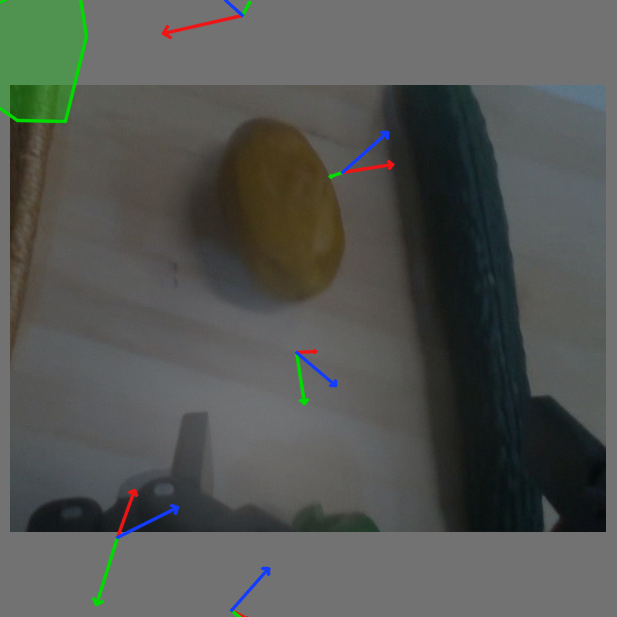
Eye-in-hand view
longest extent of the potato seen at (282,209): 0.09m
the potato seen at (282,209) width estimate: 0.05m
